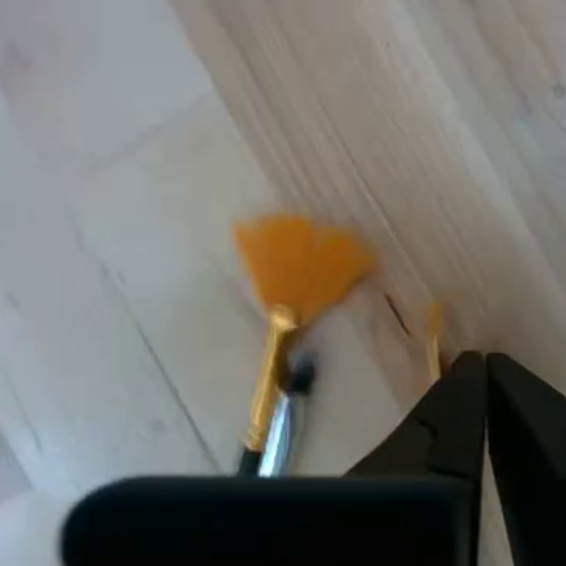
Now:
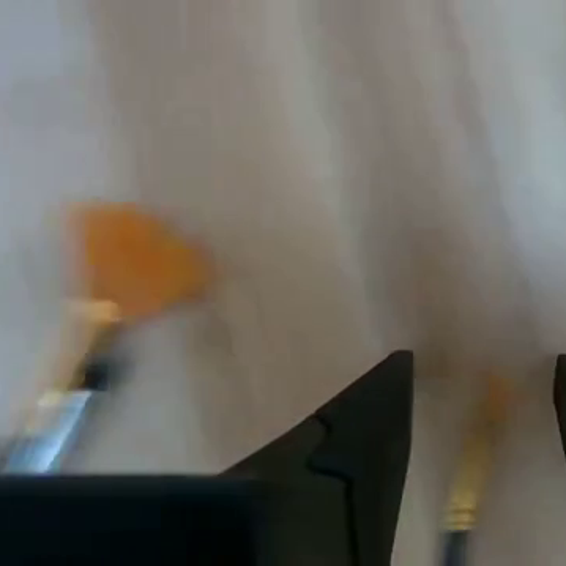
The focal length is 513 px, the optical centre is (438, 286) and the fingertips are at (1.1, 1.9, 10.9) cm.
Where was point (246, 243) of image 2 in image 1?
[396, 213]
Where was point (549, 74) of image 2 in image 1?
out of view
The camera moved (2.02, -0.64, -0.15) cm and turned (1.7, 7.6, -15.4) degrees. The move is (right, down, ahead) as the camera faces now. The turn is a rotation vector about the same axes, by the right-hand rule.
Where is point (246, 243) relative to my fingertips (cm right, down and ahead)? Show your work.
Same point in image 1: (396, 213)
Lens distortion: small
Corrected for the turn = (396, 213) rotated by (-1.7, -7.6, 15.4) degrees = (347, 209)
Disparity in x = 347 − 246 = 101 px
Pixels from centre = 347 − 438 = -91 px
Depth = (focal length × move right − pixels from centre × move ahead) ÷ disparity = (513 × 2.02 − (-91) × (-0.15)) ÷ 101 = (1036.26 − 13.65) ÷ 101 = 1022.61 ÷ 101 = 10.1 cm
Right of the camera = (x − centre x) × depth ÷ focal length = (246 − 438) × 10.1 ÷ 513 = -3.8 cm
Down from the camera = (y − centre y) × depth ÷ focal length = (243 − 286) × 10.1 ÷ 513 = -0.8 cm
Offset = (right, down, depth) − fingertips = (-3.8, -0.8, 10.1) − (1.1, 1.9, 10.9) = (-4.9, -2.7, -0.8) cm
Between the fingers? no
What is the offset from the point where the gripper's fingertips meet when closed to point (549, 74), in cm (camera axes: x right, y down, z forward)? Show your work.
Same point in image 1: out of view, so can't triangulate
Depth ≈ 10.3 cm
Right of the camera = (x − centre x) × depth ÷ focal length = (549 − 438) × 10.3 ÷ 513 = 2.2 cm
Down from the camera = (y − centre y) × depth ÷ focal length = (74 − 286) × 10.3 ÷ 513 = -4.3 cm
Offset = (right, down, depth) − fingertips = (2.2, -4.3, 10.3) − (1.1, 1.9, 10.9) = (1.1, -6.2, -0.6) cm
Between the fingers? no
